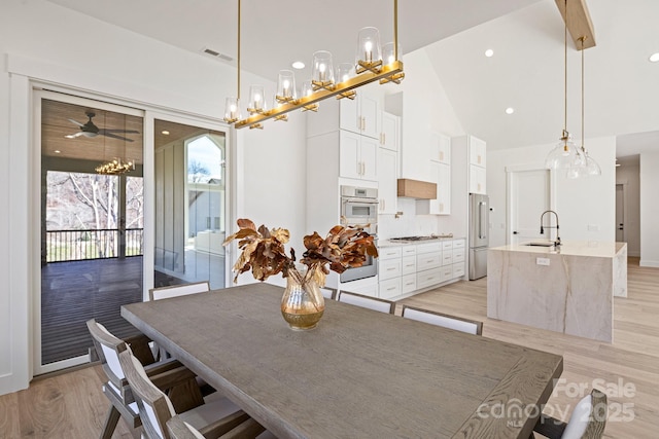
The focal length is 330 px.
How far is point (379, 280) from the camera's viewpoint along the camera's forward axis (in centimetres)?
443

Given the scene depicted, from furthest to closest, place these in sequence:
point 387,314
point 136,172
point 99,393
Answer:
point 136,172 → point 99,393 → point 387,314

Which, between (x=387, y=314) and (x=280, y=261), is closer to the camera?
(x=280, y=261)

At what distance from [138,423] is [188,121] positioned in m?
2.87

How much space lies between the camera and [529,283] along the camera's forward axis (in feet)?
12.5

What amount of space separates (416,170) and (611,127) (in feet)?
13.5

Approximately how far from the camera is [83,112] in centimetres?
282

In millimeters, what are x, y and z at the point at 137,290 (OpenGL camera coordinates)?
(-1842, -681, -3143)

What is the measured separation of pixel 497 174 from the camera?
24.7 ft

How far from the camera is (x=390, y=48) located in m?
1.69

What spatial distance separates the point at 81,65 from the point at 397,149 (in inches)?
152

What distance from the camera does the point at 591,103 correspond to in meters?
5.99

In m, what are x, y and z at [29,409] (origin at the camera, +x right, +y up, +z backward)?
(-1.99, -1.26, -2.18)

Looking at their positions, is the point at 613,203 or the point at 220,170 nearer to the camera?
the point at 220,170

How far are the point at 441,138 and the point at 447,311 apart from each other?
3.33 m

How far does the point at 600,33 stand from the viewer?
16.7 ft

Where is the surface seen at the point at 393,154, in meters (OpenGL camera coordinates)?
(0.97, 0.98, -4.94)

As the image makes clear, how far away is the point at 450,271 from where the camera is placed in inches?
231

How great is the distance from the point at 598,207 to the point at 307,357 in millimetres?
7489

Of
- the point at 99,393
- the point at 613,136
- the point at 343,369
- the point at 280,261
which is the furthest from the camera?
the point at 613,136

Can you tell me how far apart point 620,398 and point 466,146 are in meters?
4.86

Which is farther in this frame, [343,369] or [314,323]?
[314,323]

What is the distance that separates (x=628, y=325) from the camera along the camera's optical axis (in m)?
3.73
